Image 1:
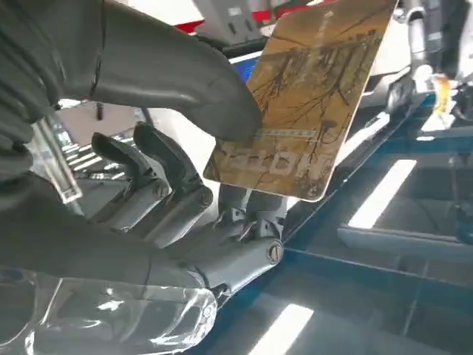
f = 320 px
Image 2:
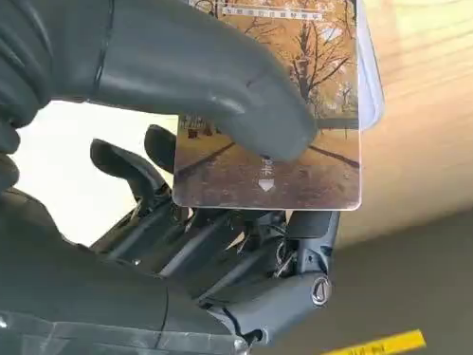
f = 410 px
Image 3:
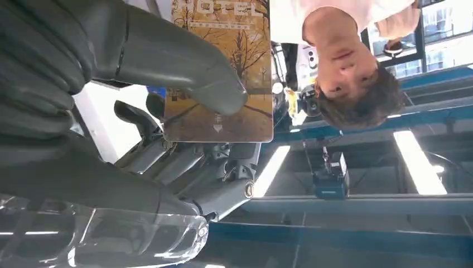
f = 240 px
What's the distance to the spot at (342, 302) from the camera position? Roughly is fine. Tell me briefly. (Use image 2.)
1 ft from the camera.
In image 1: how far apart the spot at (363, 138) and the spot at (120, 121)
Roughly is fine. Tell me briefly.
The distance is about 12 ft.
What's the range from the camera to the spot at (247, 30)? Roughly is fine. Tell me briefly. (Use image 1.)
About 4 ft from the camera.
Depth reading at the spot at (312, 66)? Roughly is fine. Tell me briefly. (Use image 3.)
The spot at (312, 66) sits about 6 ft away.
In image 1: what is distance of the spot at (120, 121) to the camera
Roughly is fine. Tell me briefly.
Close to 5 ft.
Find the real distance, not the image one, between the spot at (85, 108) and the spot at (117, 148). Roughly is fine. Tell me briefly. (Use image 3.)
Estimated: 2 ft.
